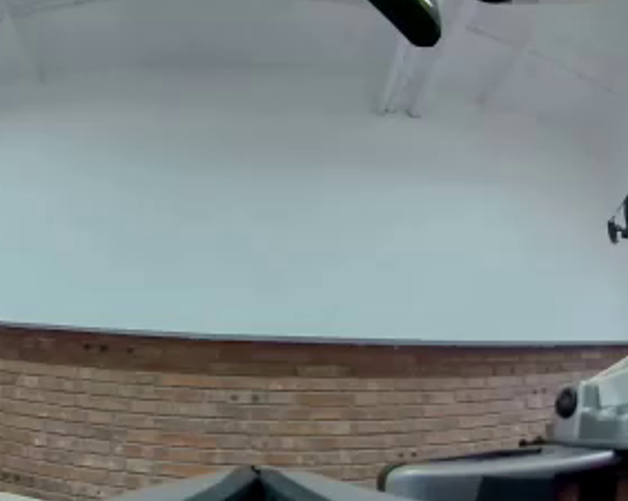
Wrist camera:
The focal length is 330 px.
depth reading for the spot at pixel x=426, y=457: 1.30 m
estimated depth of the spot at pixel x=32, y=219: 1.31 m
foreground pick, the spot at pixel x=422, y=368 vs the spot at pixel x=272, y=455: The spot at pixel x=272, y=455
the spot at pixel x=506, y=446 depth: 1.40 m
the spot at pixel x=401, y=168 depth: 1.95 m
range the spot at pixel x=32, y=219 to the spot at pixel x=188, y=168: 0.83 m
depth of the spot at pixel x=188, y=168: 1.64 m
